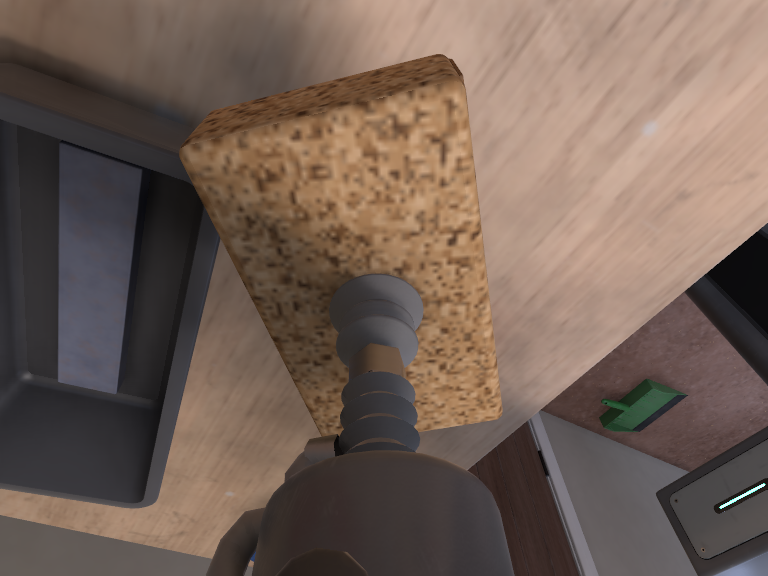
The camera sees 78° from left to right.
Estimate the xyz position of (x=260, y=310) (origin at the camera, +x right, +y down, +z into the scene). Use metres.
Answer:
(-0.033, 0.006, 0.125)

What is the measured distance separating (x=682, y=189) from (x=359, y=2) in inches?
7.66

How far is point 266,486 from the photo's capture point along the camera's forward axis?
1.373 feet

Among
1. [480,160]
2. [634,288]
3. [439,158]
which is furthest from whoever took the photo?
[634,288]

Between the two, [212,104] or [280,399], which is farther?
[280,399]

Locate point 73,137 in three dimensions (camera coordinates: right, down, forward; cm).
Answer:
(-10.5, -5.1, 15.9)

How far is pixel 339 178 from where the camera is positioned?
103 millimetres

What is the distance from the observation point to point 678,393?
67.33 inches

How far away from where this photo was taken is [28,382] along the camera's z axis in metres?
0.320

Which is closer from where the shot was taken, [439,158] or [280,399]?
[439,158]

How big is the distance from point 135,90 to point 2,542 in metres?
0.799

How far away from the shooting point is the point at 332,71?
215 mm

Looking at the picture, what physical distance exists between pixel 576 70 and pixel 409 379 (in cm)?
17.0

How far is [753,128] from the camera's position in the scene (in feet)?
0.781

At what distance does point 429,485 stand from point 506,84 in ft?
0.671

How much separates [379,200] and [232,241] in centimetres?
3.6

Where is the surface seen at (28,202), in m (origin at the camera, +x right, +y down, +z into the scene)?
(-0.185, -0.045, 0.246)

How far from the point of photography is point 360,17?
0.663 feet

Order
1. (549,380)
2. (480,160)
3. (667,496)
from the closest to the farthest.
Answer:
(480,160) < (549,380) < (667,496)

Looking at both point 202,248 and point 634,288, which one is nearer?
point 202,248

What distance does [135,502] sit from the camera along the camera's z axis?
11.73 inches

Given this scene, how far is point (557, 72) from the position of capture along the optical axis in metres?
0.219

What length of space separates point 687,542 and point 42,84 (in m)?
0.564
